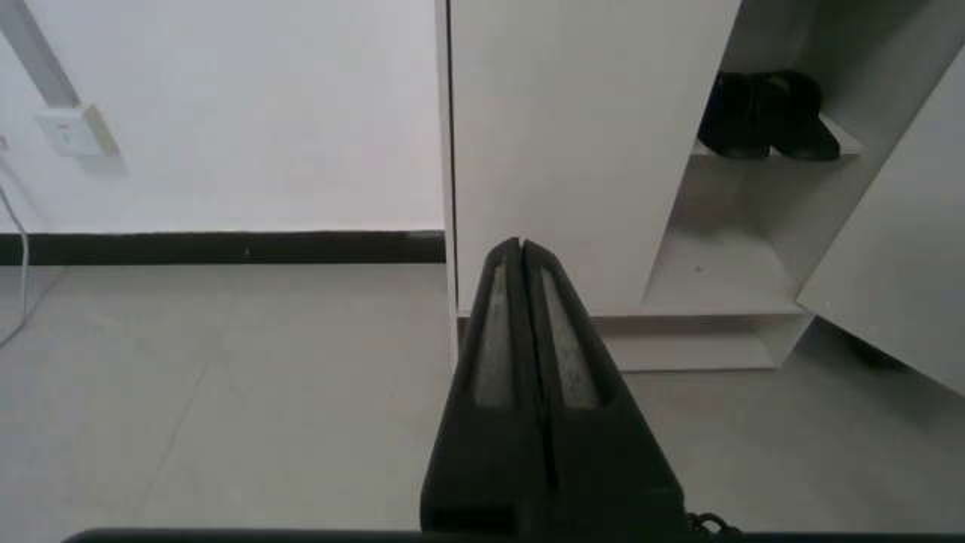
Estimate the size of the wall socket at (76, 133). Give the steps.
Actual span ≈ 6.9 cm
Edges: (76, 107), (76, 156)
Apparent span = 156 - 107 = 49 px
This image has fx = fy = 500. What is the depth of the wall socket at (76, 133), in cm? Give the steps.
Depth = focal length * actual span / apparent span = 500 * 6.9 / 49 = 70.4 cm
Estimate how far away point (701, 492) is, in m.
0.590
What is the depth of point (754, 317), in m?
0.733
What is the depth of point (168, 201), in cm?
77.4
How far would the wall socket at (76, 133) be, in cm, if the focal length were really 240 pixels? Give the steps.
Depth = focal length * actual span / apparent span = 240 * 6.9 / 49 = 33.8 cm
